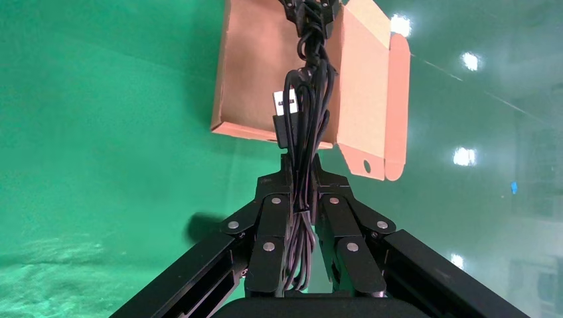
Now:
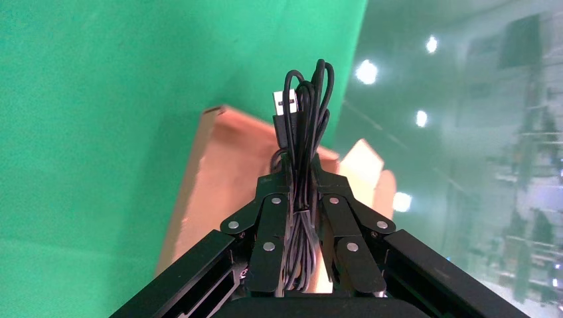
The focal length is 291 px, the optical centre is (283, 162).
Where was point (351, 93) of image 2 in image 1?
out of view
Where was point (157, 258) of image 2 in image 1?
[216, 84]
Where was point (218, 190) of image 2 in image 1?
[251, 38]
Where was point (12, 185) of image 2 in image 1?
[122, 25]
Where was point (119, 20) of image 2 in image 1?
out of view
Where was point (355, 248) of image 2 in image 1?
on the gripper
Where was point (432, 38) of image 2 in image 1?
out of view
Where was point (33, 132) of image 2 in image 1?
out of view
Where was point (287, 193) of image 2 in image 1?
on the gripper
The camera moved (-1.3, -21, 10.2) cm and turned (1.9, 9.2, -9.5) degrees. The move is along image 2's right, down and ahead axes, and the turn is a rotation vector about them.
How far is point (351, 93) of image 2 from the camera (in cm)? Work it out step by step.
Match in image 1: out of view, so can't triangulate
Estimated depth ≈ 46.5 cm
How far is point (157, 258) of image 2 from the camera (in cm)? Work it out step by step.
Match in image 1: (216, 84)
Lens distortion: small
With the camera's turn undone = (216, 84) rotated by (-1.9, -9.2, 9.5) degrees = (179, 76)
Parallax in y = 76 − 258 = -182 px
Pixels from centre = 76 − 162 = -86 px
Depth = (focal length × move down − pixels from centre × move ahead) ÷ parallax = (291 × (-21) − (-86) × 10.2) ÷ (-182) = (-6111 − (-877.2)) ÷ (-182) = -5233.8 ÷ (-182) = 28.8 cm
